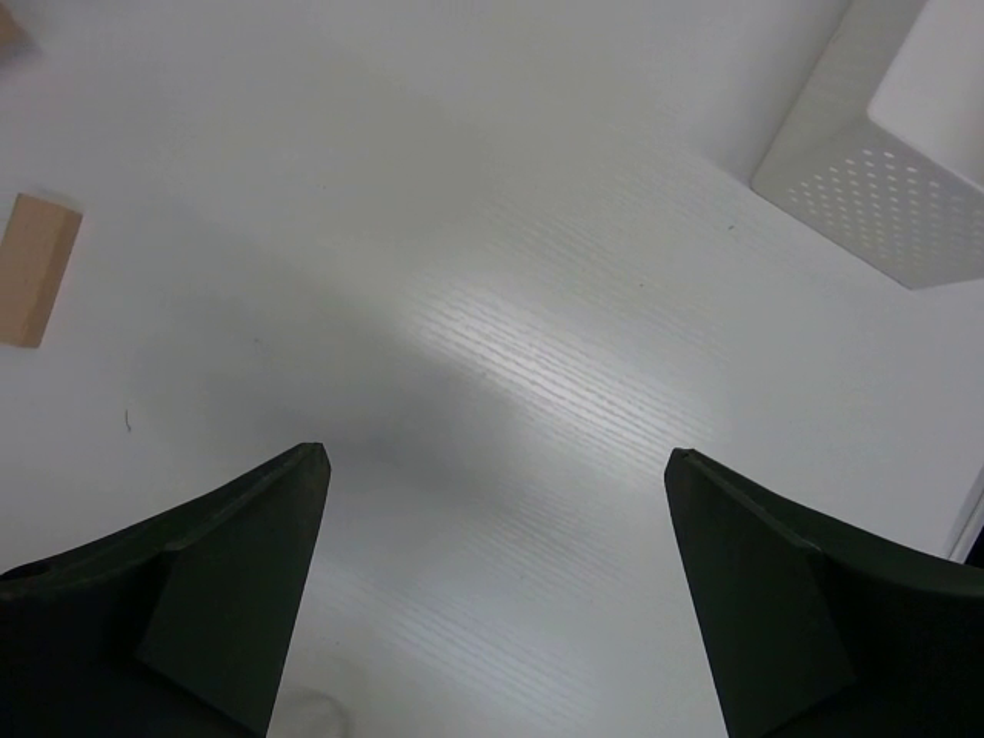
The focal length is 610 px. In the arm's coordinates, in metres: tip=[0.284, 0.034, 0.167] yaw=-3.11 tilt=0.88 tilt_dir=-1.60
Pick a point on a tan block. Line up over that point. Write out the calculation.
Tan block: pixel (34, 272)
Going straight down, the gripper lands at: (471, 422)
Offset right in the image ≈ -0.221 m
Offset up in the image ≈ 0.078 m
Image right, in the arm's axes = (cos(yaw), sin(yaw)) = (cos(-3.11), sin(-3.11)) = (-1.000, -0.032)
Image up, in the arm's axes = (-sin(yaw), cos(yaw)) = (0.032, -1.000)
Move = offset right · image right + offset up · image up = -0.221 · (-1.000, -0.032) + 0.078 · (0.032, -1.000) = (0.223, -0.071) m
New position = tip + move = (0.284, 0.034) + (0.223, -0.071) = (0.507, -0.037) m
Distance to move = √(0.223² + (-0.071)²) = 0.234 m
Lined up before moving (within 0.02 m)? 0.234 ≥ 0.02, so no
